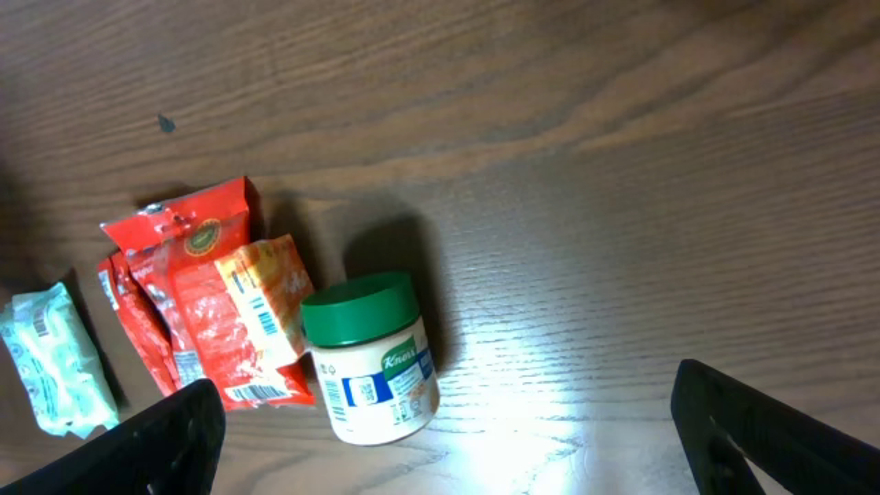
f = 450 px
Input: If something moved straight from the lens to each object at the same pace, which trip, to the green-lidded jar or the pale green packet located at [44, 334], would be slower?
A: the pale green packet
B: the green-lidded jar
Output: A
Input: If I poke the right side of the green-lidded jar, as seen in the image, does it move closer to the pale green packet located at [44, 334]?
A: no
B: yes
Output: B
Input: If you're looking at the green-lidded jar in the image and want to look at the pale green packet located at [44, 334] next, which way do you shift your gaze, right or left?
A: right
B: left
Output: B
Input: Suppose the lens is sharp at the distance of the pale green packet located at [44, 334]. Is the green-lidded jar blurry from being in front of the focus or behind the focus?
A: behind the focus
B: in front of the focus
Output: B
